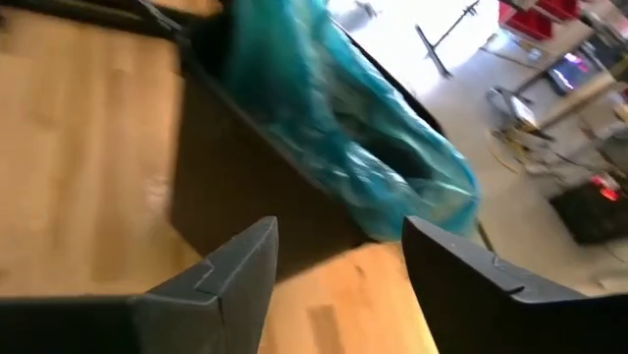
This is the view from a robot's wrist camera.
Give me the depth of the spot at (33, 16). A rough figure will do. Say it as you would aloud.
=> Fifty centimetres
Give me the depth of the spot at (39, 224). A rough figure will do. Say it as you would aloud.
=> Thirty-six centimetres
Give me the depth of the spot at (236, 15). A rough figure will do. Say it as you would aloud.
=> Twenty-two centimetres
